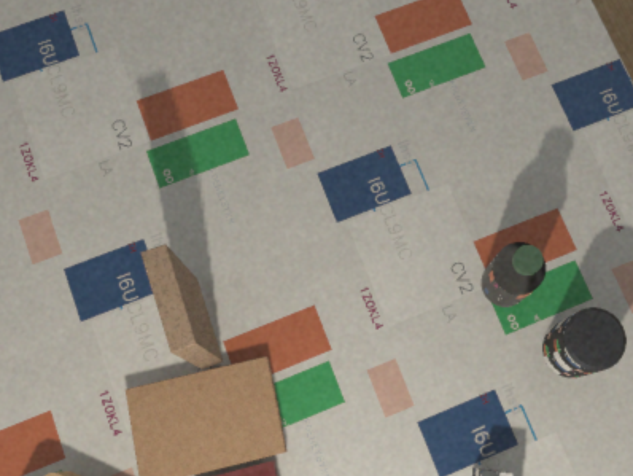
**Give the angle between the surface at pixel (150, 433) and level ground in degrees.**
around 0 deg

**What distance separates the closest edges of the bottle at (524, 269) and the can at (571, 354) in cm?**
around 4.6 cm

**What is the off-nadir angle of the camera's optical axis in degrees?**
around 12 deg

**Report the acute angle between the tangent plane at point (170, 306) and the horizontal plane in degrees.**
around 0 deg

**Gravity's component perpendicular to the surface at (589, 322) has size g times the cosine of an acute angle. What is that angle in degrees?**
around 1 deg

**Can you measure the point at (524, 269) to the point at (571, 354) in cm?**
around 10.3 cm

